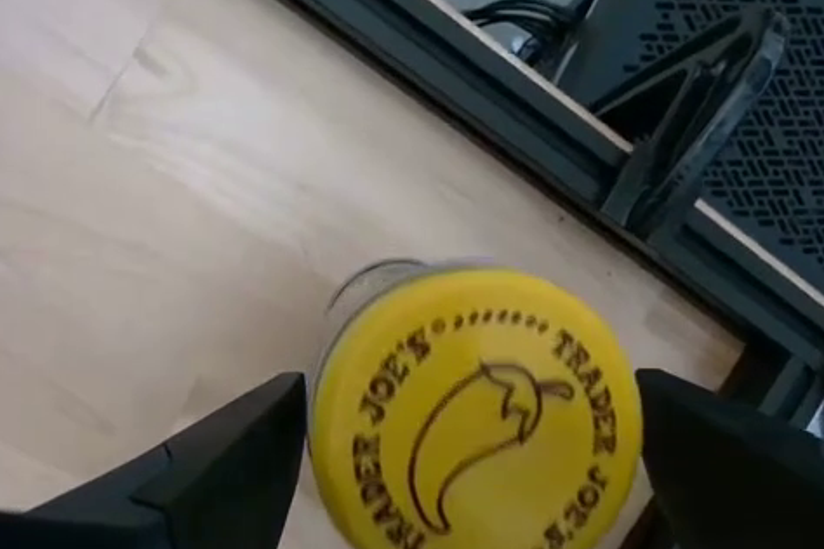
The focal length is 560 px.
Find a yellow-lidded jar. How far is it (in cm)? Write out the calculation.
Pixel: (477, 416)
Endpoints: (310, 421), (639, 441)
Span in pixels = √((639 − 310)² + (441 − 421)²) = 330 px
Physical span ≈ 4.9 cm
Depth = focal length × physical span ÷ span in pixels = 560 × 4.9 ÷ 330 = 8.3 cm
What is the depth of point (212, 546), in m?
0.069
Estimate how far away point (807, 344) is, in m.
0.187
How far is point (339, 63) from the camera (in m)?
0.175
